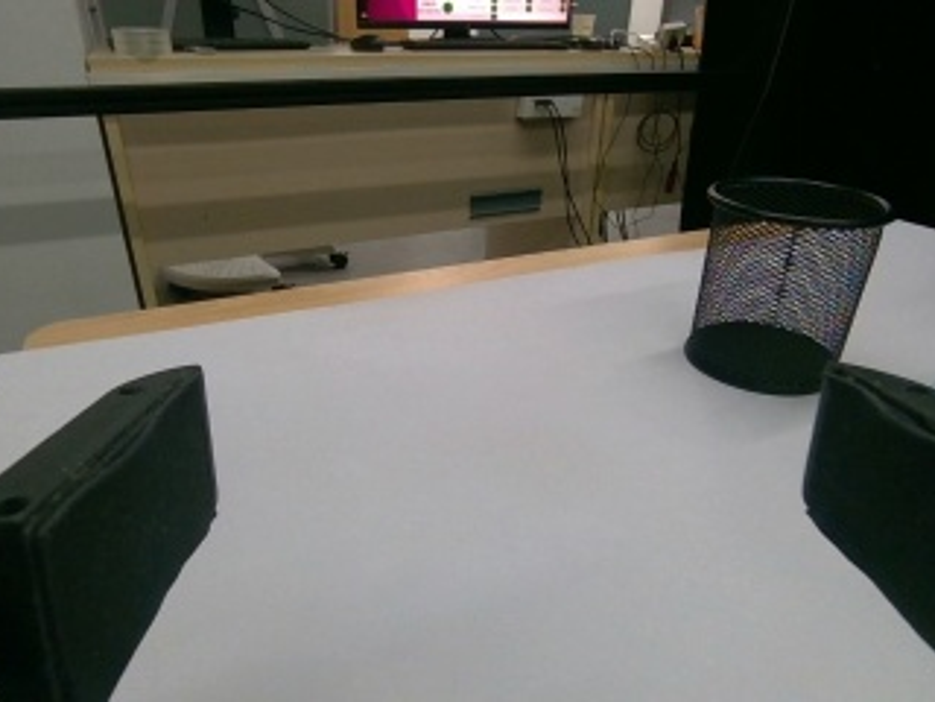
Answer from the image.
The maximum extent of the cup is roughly 12.6 cm.
